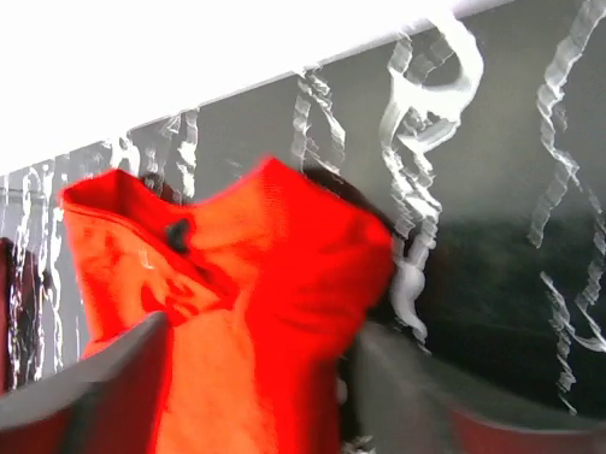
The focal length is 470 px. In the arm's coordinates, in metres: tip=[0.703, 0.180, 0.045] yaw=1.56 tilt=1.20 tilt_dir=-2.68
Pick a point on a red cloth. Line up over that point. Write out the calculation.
Red cloth: pixel (281, 271)
Going straight down, the gripper lands at: (321, 321)
Error right in the picture ≈ 0.017 m (as if seen from straight overhead; perspective puts the point's pixel left of the landing spot)
Error up in the picture ≈ 0.015 m
Picture right, in the arm's axes = (cos(yaw), sin(yaw)) = (cos(1.56), sin(1.56)) = (0.011, 1.000)
Picture up, in the arm's axes = (-sin(yaw), cos(yaw)) = (-1.000, 0.011)
Move = error right × picture right + error up × picture up = 0.017 × (0.011, 1.000) + 0.015 × (-1.000, 0.011) = (-0.015, 0.017) m
Goal = tip + move = (0.703, 0.180) + (-0.015, 0.017) = (0.688, 0.197) m
Distance to move = √((-0.015)² + 0.017²) = 0.023 m
Lined up before moving (within 0.02 m)? 0.023 ≥ 0.02, so no
